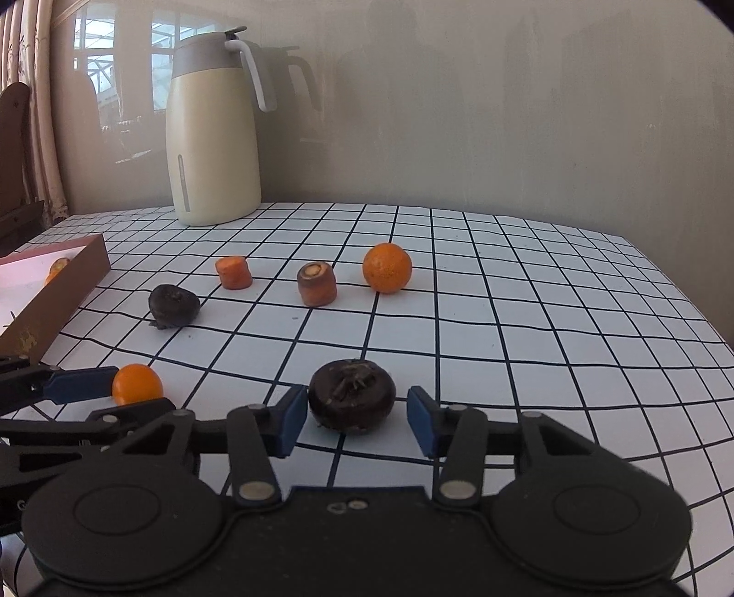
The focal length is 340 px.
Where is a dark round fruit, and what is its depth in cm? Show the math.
Position in the image: (350, 392)
Edges: (352, 359), (352, 432)
Span in pixels = 432 − 359 = 73 px
True span ≈ 3.2 cm
Depth = focal length × true span ÷ span in pixels = 340 × 3.2 ÷ 73 = 14.9 cm
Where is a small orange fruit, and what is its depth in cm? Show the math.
Position in the image: (386, 266)
Edges: (369, 250), (404, 286)
Span in pixels = √((404 − 369)² + (286 − 250)²) = 50 px
True span ≈ 3.9 cm
Depth = focal length × true span ÷ span in pixels = 340 × 3.9 ÷ 50 = 26.5 cm
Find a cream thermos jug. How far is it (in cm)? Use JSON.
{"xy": [210, 121], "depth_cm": 35.4}
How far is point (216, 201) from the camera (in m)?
0.409
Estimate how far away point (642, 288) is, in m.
0.292
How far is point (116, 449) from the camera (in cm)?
6.1
